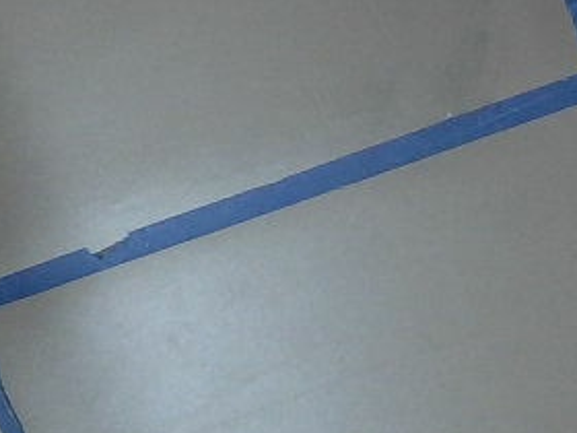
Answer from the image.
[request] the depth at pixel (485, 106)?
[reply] 31.5cm.
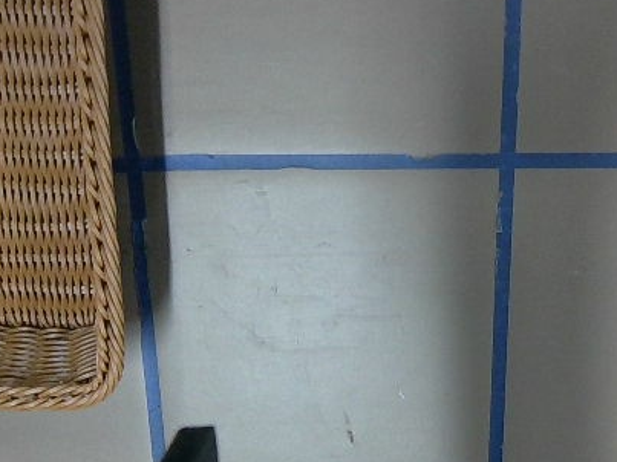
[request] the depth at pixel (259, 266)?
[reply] 47.4cm.
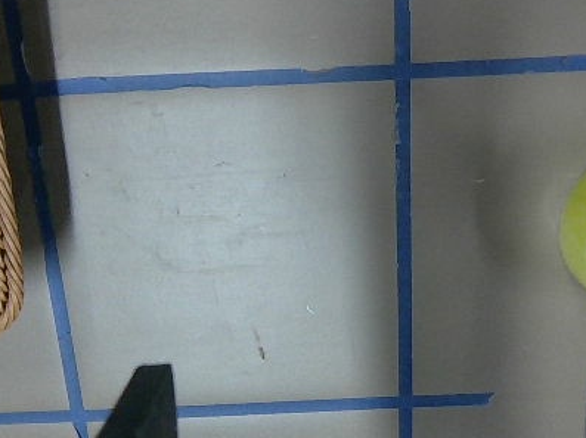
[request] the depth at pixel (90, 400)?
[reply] 50.4cm.
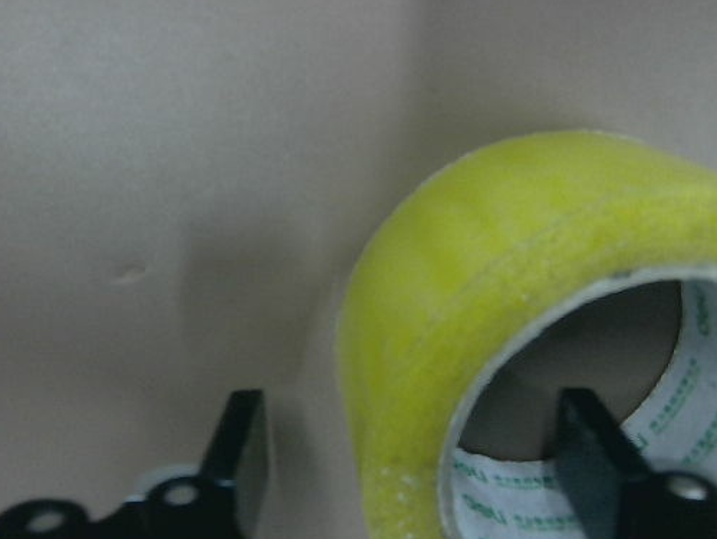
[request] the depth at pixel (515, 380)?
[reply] 17.9cm.
